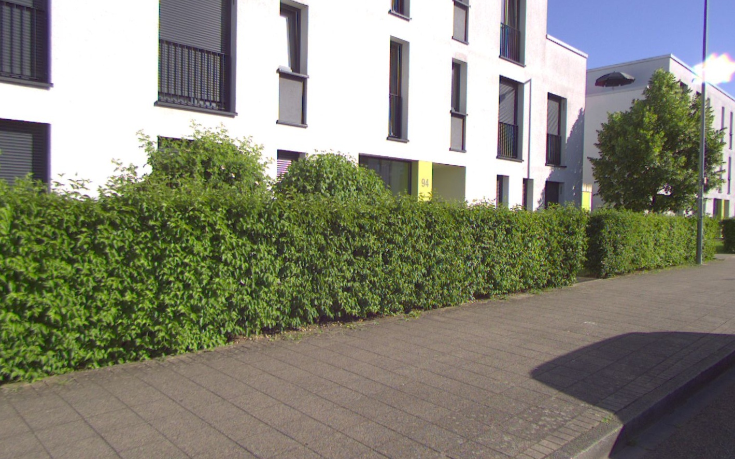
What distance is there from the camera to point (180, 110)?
839cm

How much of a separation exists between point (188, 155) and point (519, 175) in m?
12.2

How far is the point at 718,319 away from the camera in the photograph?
7.62 meters

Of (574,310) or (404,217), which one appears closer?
(404,217)

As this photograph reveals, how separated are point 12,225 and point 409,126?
977cm

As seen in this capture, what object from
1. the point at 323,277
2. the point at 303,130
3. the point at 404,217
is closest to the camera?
the point at 323,277

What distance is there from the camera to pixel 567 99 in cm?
1846

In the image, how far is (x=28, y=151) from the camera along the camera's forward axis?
6.99 metres

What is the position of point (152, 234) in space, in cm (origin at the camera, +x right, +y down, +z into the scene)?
(-197, 5, 457)

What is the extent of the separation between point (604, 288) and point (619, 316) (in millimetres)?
2707

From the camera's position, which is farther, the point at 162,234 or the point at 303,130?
the point at 303,130

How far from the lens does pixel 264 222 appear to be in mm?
5337

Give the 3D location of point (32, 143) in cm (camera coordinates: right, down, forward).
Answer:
(-481, -118, 704)

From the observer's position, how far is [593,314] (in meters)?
7.47

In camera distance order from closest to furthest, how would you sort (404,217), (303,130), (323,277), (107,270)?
(107,270), (323,277), (404,217), (303,130)

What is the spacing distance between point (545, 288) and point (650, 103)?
1205 centimetres

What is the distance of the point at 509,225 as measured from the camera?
348 inches

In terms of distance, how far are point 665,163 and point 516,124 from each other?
5254mm

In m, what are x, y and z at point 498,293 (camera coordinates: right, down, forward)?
(2.19, 1.05, 8.89)

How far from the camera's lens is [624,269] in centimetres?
1373

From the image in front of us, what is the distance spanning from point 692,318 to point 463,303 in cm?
313

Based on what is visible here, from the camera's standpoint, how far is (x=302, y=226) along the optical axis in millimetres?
5752
